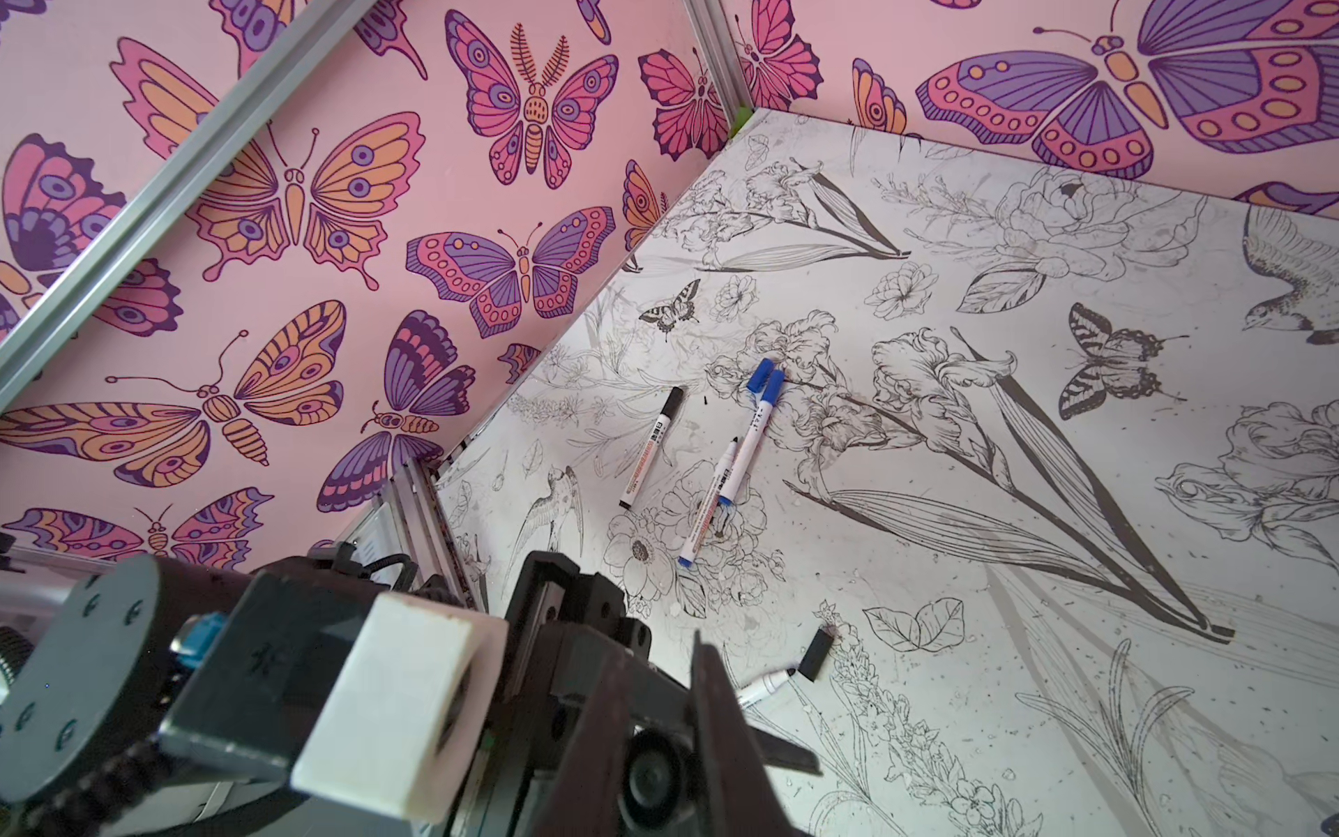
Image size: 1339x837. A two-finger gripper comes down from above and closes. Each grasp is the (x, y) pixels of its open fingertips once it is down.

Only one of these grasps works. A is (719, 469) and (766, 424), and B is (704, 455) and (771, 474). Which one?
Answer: B

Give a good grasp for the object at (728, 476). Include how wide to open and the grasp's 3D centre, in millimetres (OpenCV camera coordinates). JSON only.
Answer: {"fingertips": [[715, 455], [759, 469]], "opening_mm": 49, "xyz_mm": [78, 51, 462]}

